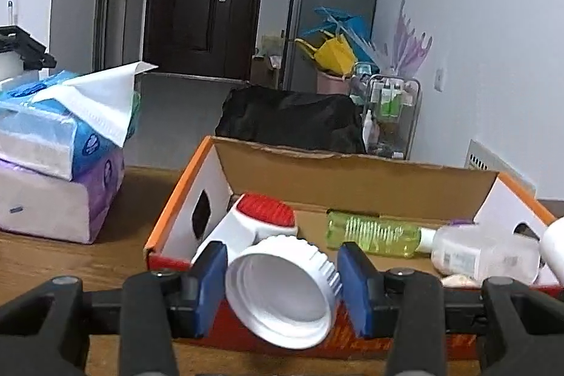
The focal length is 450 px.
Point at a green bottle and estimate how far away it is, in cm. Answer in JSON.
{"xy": [372, 232], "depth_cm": 41.4}
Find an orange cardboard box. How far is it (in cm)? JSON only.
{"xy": [360, 171], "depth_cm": 48.7}
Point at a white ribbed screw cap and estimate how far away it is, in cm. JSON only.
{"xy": [284, 292], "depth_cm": 15.3}
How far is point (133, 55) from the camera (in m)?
4.410
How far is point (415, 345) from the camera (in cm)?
7.1
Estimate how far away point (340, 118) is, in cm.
158.9
